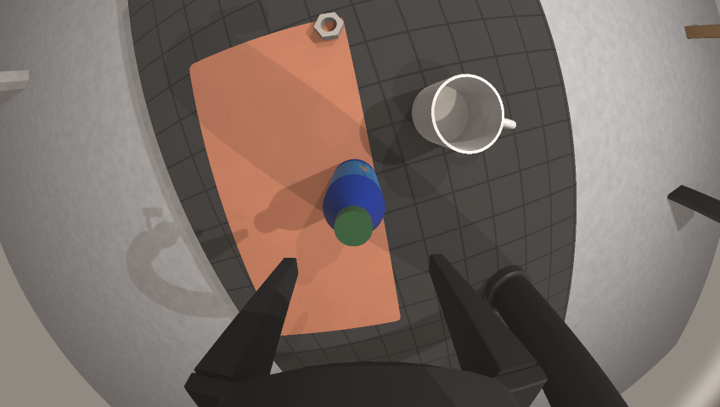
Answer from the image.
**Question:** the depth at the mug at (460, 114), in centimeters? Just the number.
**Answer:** 33.6

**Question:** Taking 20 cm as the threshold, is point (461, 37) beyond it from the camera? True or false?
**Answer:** True.

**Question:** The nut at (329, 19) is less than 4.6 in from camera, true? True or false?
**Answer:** False.

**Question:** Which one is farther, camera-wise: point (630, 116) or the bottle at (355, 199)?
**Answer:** point (630, 116)

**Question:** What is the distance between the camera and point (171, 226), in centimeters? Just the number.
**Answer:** 108.0

